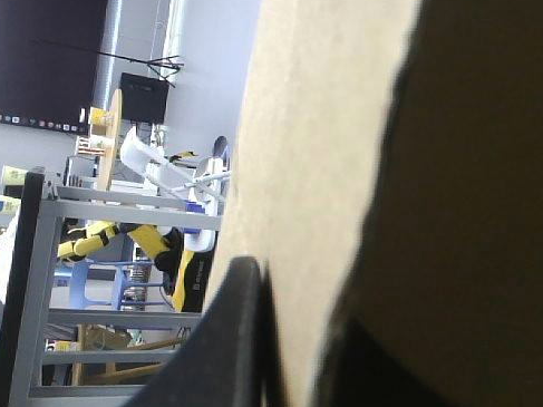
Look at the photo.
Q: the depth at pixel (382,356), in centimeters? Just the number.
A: 8.0
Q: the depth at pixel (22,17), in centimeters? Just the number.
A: 418.8
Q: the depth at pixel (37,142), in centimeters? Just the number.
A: 435.4
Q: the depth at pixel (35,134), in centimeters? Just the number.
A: 434.5
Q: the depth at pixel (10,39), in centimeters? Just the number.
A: 417.7
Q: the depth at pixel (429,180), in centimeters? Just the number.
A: 8.4
